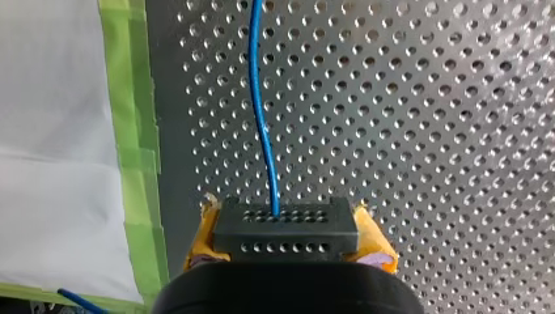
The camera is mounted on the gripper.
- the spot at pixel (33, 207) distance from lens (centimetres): 44.5
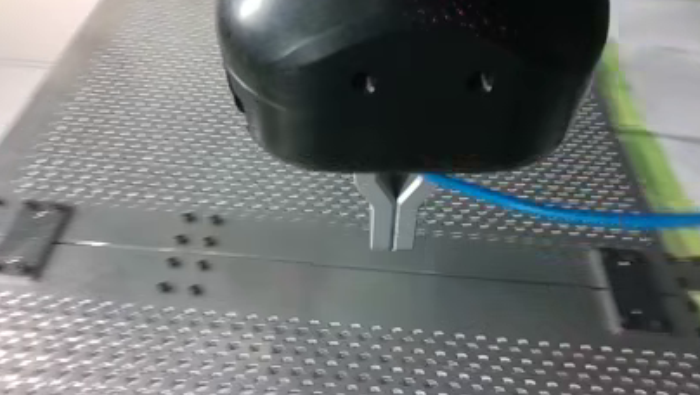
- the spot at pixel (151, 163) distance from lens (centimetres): 63.6
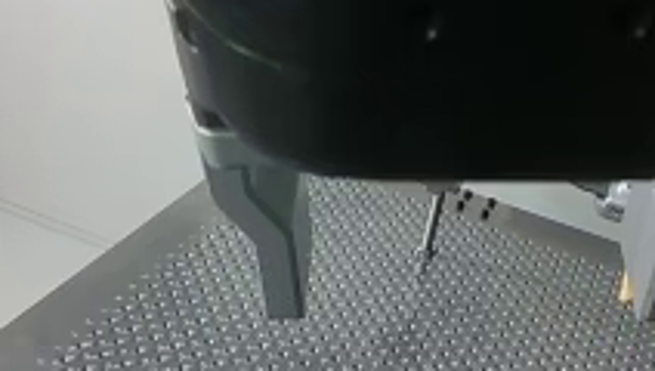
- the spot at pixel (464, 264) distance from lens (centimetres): 95.1
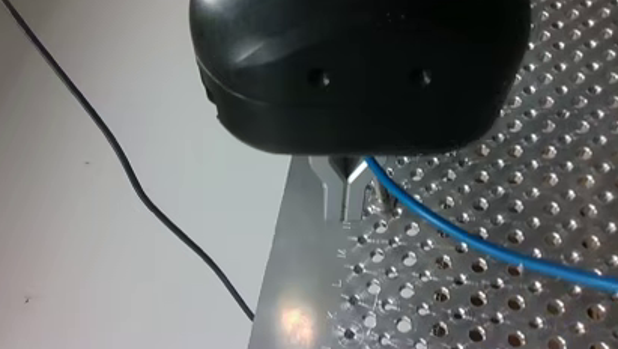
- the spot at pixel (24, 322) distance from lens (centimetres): 109.8
